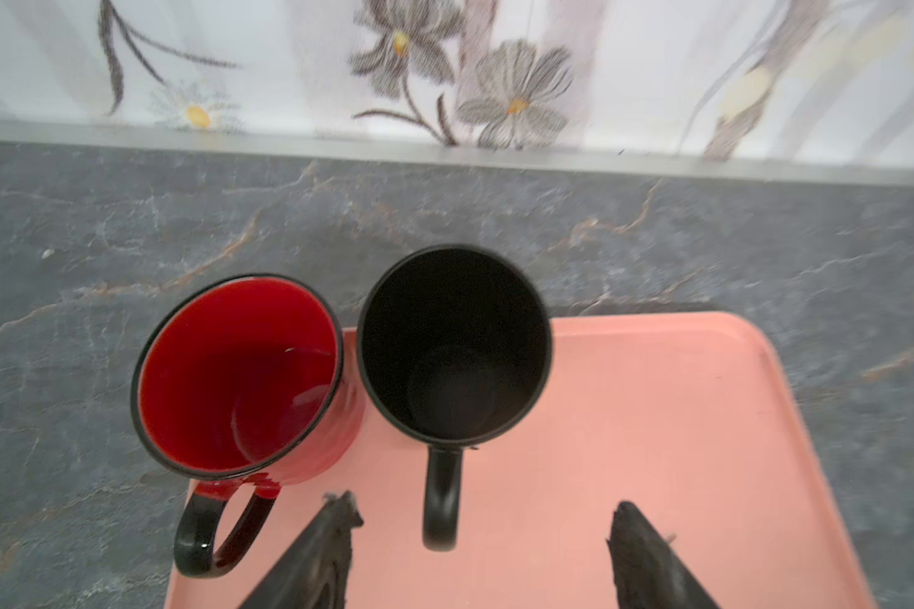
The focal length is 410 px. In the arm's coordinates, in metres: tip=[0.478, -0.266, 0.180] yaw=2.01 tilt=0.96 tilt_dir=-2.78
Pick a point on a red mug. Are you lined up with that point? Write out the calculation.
Red mug: pixel (245, 398)
Going straight down, the gripper lands at: (454, 523)
Error right in the image ≈ -0.125 m
Error up in the image ≈ 0.064 m
Image right, in the arm's axes = (cos(yaw), sin(yaw)) = (cos(2.01), sin(2.01)) = (-0.425, 0.905)
Image up, in the arm's axes = (-sin(yaw), cos(yaw)) = (-0.905, -0.425)
Move = error right * image right + error up * image up = -0.125 * (-0.425, 0.905) + 0.064 * (-0.905, -0.425) = (-0.005, -0.140) m
Target = tip + move = (0.478, -0.266) + (-0.005, -0.140) = (0.473, -0.406) m
Length of the move = sqrt((-0.005)^2 + (-0.140)^2) = 0.140 m
Lined up (within 0.02 m)? 0.140 >= 0.02, so no
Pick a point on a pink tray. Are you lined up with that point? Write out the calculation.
Pink tray: pixel (662, 423)
Going straight down, the gripper lands at: (454, 523)
Error right in the image ≈ 0.144 m
Error up in the image ≈ 0.054 m
Image right, in the arm's axes = (cos(yaw), sin(yaw)) = (cos(2.01), sin(2.01)) = (-0.425, 0.905)
Image up, in the arm's axes = (-sin(yaw), cos(yaw)) = (-0.905, -0.425)
Move = error right * image right + error up * image up = 0.144 * (-0.425, 0.905) + 0.054 * (-0.905, -0.425) = (-0.110, 0.107) m
Target = tip + move = (0.478, -0.266) + (-0.110, 0.107) = (0.368, -0.159) m
Length of the move = sqrt((-0.110)^2 + 0.107^2) = 0.153 m
Lined up (within 0.02 m)? 0.153 >= 0.02, so no
